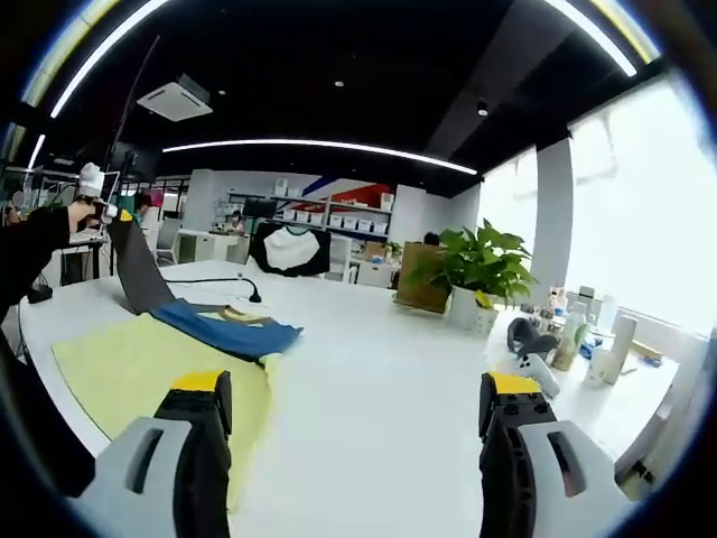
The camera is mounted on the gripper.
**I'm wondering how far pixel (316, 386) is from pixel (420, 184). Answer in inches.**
Approx. 222.6 in.

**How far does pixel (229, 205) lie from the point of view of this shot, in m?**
Approx. 5.394 m.

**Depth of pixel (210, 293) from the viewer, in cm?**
Approx. 61.1 cm.

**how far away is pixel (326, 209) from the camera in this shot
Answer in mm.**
Approx. 5286 mm.

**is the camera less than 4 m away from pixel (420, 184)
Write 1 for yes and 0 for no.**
0

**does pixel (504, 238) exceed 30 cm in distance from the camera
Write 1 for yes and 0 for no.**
1

